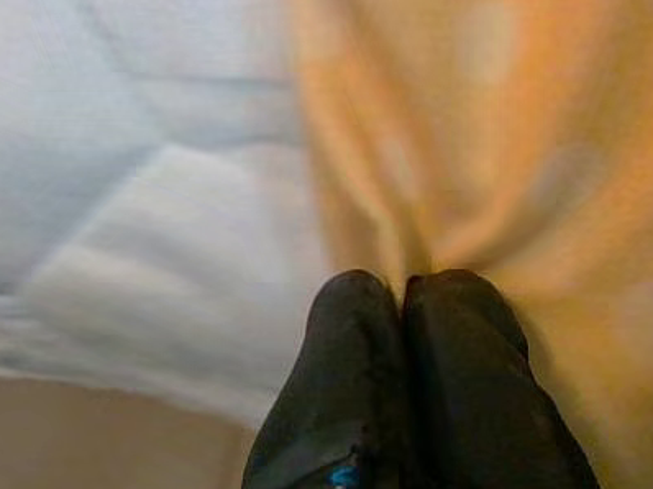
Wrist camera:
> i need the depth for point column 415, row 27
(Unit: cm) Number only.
8.8
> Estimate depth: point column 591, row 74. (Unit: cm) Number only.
7.7
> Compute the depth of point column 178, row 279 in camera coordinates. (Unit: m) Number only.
0.153
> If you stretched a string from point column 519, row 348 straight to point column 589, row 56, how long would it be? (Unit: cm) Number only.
3.5
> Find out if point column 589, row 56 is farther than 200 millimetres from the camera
No.
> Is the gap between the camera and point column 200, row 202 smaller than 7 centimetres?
No.
